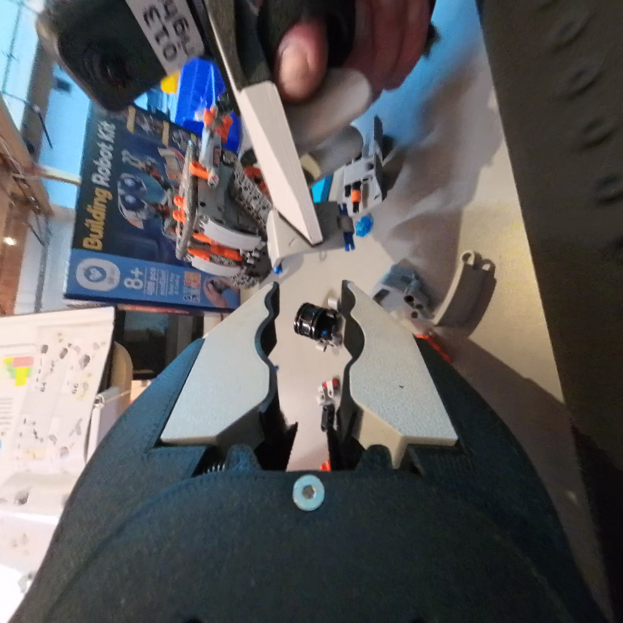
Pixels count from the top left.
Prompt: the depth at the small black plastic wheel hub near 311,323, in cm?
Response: ~21.5 centimetres

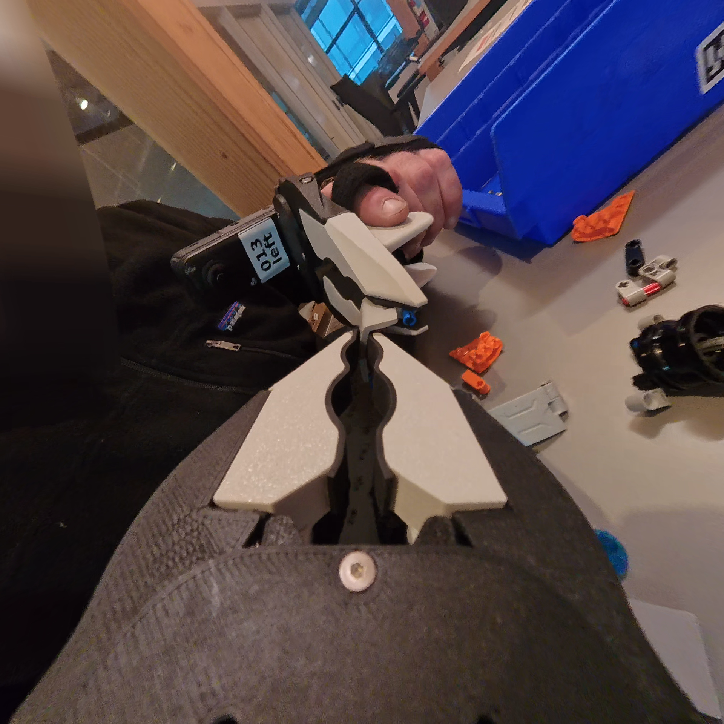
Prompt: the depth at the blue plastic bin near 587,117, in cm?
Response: ~18.6 centimetres

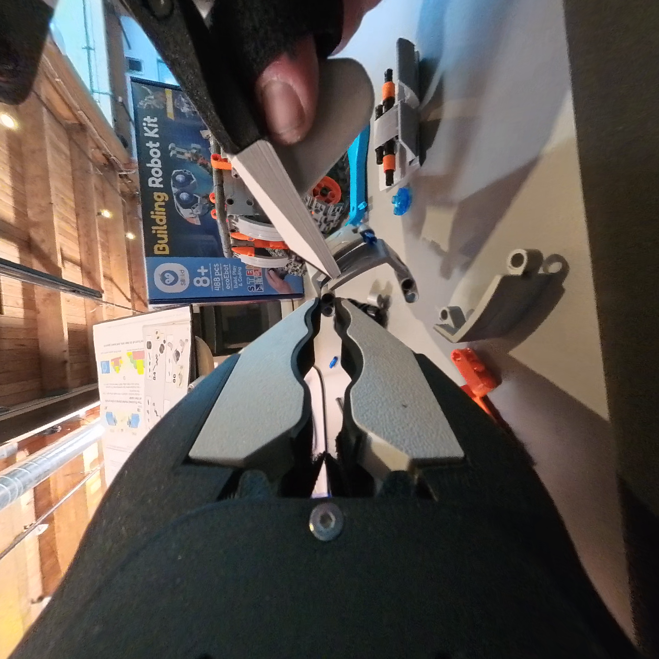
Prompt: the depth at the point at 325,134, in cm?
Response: ~10.7 centimetres

